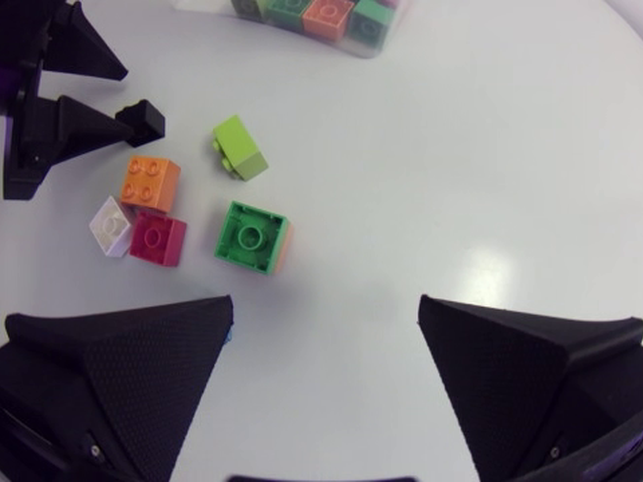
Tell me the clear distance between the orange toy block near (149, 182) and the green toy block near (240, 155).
2.7 cm

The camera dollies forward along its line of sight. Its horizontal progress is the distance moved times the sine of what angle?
5°

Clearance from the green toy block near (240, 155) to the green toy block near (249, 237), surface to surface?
2.1 cm

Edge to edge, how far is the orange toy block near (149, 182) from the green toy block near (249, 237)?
4.4 cm

